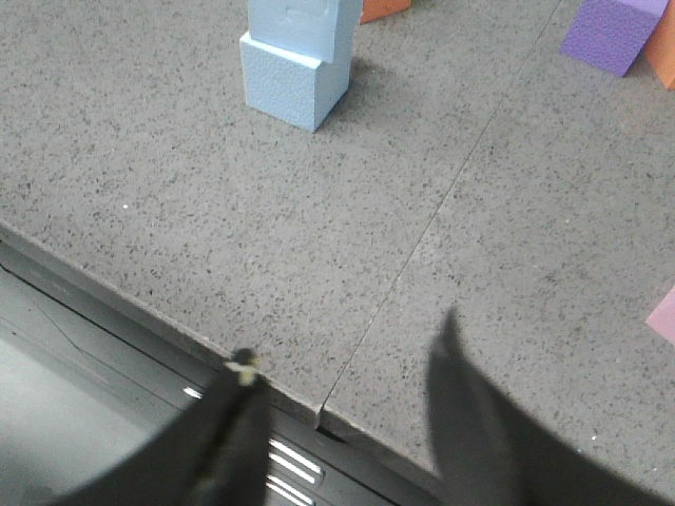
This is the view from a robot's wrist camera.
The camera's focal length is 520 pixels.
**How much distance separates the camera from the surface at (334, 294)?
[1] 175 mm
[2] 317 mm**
[2]

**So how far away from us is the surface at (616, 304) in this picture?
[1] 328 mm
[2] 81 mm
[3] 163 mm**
[1]

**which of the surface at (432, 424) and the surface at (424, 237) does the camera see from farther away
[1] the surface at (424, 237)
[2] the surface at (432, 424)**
[1]

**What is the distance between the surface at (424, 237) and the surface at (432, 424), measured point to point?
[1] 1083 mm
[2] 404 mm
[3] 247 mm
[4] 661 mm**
[3]

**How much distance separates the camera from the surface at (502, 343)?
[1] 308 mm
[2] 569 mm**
[1]

